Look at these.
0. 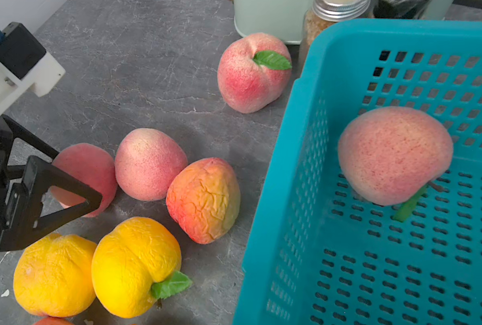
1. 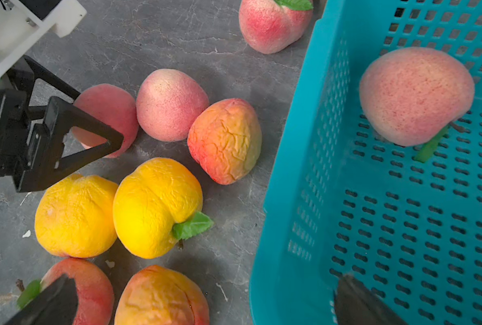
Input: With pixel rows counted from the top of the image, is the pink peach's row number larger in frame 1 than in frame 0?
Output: no
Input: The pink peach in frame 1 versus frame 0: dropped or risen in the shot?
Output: risen
